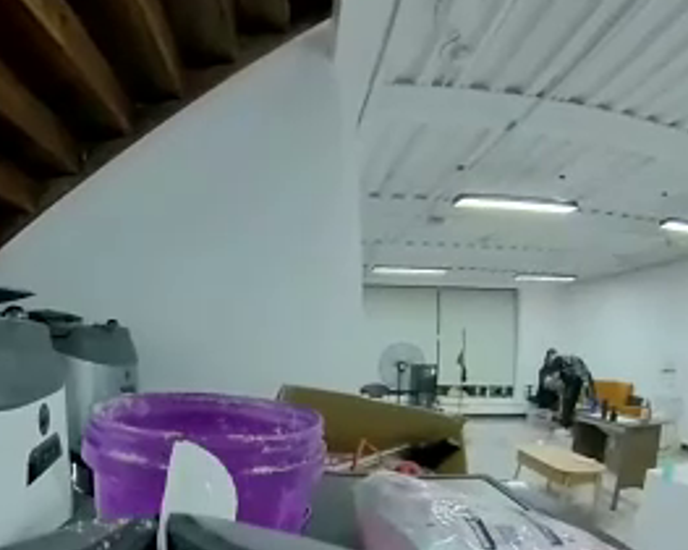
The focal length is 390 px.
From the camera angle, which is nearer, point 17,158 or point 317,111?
point 17,158

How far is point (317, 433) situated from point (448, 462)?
102.2 cm

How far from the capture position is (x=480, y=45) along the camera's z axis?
7.203 ft

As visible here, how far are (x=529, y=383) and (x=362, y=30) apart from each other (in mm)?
5197

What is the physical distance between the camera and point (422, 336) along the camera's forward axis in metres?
5.17

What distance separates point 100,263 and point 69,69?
78.9 centimetres

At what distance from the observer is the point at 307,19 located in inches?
67.24

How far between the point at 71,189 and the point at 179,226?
20.17 inches

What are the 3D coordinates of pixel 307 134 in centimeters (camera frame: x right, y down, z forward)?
(-13.2, -60.1, 172.6)

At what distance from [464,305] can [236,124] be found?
4322mm

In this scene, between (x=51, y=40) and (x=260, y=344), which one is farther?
(x=260, y=344)

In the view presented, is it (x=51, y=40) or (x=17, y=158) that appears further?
(x=17, y=158)

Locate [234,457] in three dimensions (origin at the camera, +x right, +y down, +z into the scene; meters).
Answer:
(-0.050, 0.092, 0.183)

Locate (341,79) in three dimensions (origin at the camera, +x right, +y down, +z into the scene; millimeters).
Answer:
(36, -956, 1976)

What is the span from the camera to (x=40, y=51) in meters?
0.88

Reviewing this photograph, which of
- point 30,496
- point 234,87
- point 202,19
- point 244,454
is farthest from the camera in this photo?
point 234,87

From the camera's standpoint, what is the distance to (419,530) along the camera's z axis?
0.28 metres

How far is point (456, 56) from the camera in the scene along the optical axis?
2.29 metres

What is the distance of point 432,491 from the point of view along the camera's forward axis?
0.35 metres

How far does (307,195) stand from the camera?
1710 mm

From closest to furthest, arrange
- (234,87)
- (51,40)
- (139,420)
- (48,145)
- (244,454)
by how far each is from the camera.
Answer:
(244,454), (139,420), (51,40), (48,145), (234,87)

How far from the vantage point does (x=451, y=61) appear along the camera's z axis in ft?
7.65

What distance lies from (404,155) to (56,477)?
3.33 m
